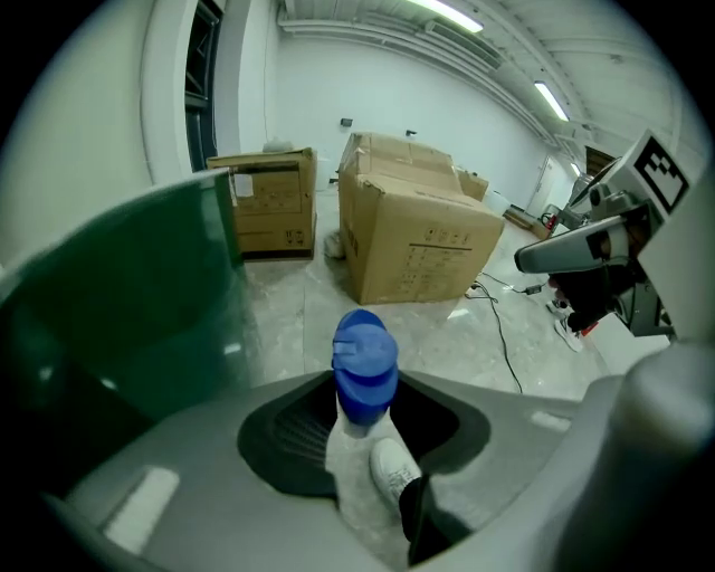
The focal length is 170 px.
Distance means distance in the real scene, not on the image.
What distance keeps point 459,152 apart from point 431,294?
3.40 meters

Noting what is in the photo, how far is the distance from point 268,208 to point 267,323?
490mm

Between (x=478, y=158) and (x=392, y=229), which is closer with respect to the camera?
(x=392, y=229)

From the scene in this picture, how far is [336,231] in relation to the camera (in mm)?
1176

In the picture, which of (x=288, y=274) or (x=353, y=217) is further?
(x=288, y=274)

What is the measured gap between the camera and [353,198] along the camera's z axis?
2.009 ft

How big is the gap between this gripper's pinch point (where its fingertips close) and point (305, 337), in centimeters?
49.8

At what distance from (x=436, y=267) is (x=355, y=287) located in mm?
331

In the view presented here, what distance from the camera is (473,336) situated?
0.64m

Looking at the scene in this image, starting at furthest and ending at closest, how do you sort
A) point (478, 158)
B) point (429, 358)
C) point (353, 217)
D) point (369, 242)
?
point (478, 158)
point (353, 217)
point (429, 358)
point (369, 242)

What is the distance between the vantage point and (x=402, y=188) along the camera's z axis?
1.576 feet

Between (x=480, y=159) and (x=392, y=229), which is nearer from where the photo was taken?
(x=392, y=229)

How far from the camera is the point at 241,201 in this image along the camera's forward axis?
1.950 ft

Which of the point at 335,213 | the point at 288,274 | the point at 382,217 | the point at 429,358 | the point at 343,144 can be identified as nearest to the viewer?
the point at 382,217

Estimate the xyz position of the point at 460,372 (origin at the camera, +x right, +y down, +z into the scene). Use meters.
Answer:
(0.365, 0.303, 0.518)

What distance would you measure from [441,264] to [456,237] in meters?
0.11

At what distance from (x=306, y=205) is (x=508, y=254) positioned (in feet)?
6.60

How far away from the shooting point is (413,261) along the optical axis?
564 mm

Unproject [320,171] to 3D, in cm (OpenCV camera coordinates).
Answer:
(-50.0, -149.6, 186.9)

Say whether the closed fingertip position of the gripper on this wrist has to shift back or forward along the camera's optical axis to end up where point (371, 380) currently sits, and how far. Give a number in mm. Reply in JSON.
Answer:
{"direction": "back", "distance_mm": 38}

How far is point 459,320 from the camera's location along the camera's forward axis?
2.295ft

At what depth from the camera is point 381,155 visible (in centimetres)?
62.6

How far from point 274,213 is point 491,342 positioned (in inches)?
44.34

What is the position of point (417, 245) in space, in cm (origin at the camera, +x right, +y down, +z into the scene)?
(18.6, -14.0, 51.6)

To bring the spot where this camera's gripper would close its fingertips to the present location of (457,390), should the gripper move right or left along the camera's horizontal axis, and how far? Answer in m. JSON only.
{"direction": "right", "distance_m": 0.034}

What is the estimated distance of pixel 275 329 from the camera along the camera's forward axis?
561 mm

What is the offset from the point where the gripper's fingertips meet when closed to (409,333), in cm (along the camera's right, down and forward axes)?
(18.4, 11.9, 51.1)
